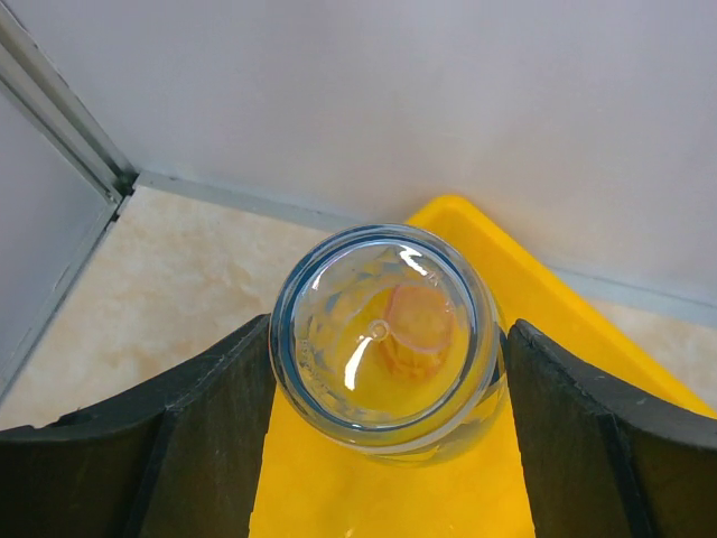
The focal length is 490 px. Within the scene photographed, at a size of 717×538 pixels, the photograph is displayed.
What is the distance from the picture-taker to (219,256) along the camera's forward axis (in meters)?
0.420

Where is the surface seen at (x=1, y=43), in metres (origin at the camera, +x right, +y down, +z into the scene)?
(-0.246, -0.156, 0.348)

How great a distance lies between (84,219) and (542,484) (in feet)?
1.580

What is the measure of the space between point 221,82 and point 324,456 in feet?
0.874

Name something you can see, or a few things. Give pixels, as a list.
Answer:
- clear glass (355,381)

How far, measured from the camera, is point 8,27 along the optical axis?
0.343 meters

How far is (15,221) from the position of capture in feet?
1.350

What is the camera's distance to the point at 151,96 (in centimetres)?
37.3

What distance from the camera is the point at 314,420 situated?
134 mm

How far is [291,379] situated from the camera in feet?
0.443

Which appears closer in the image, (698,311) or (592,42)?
(592,42)

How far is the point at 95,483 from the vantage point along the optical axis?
0.060 m

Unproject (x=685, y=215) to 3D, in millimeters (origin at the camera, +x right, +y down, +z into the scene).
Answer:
(214, -35, 302)

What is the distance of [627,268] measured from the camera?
36.9cm

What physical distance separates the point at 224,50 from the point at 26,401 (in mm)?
298

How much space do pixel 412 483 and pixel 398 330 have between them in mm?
223

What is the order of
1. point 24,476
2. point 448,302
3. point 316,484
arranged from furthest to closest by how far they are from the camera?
point 316,484
point 448,302
point 24,476

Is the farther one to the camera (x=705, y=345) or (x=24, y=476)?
(x=705, y=345)
